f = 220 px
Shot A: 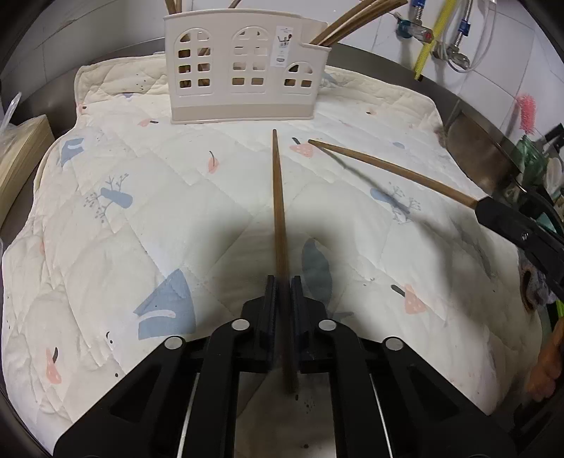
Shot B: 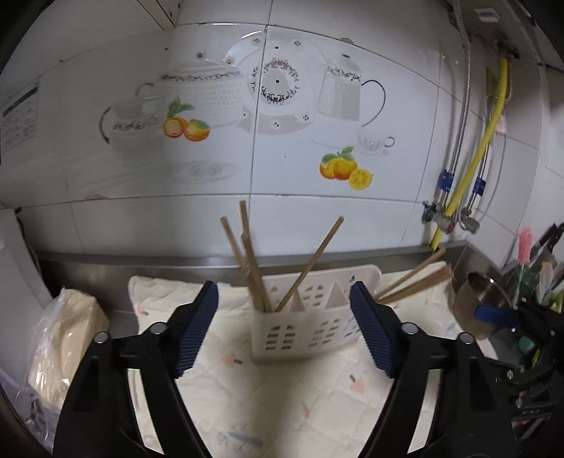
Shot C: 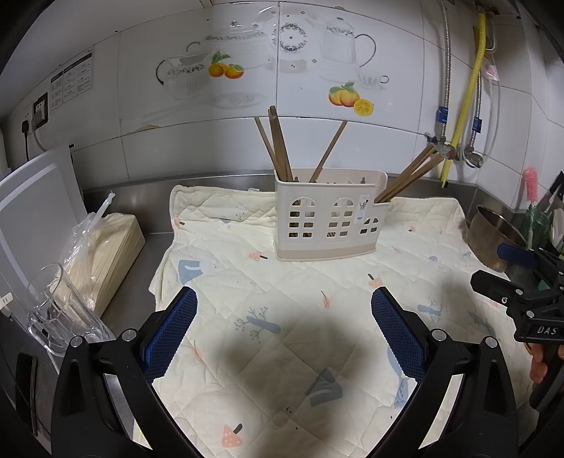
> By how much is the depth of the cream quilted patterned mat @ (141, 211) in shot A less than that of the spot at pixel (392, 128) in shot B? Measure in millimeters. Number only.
160
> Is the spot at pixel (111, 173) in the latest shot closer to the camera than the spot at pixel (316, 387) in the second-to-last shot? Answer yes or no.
No.
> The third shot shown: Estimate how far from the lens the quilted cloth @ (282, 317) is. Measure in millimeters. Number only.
272
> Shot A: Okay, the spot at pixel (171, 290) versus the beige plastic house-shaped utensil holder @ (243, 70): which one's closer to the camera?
spot at pixel (171, 290)
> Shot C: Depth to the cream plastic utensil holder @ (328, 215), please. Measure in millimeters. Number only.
324
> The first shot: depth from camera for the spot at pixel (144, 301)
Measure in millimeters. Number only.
106
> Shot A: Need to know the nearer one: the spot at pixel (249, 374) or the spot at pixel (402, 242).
spot at pixel (249, 374)
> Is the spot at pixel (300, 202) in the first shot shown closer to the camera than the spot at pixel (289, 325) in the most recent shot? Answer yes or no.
Yes.
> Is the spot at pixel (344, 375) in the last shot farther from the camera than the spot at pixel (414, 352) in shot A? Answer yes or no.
Yes.
